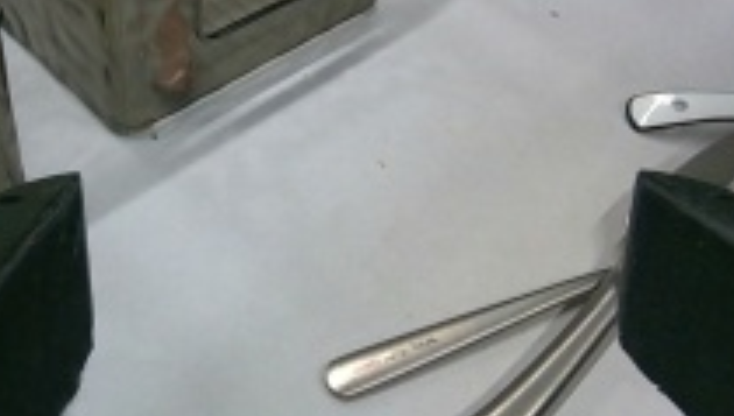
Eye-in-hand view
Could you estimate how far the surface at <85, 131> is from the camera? About 27.9 centimeters
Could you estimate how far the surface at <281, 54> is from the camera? About 32.6 centimeters
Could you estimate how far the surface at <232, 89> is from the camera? About 30.8 centimeters
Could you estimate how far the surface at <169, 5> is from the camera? About 24.7 centimeters
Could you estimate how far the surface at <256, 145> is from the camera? About 29.2 centimeters
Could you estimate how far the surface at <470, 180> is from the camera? About 30.2 centimeters
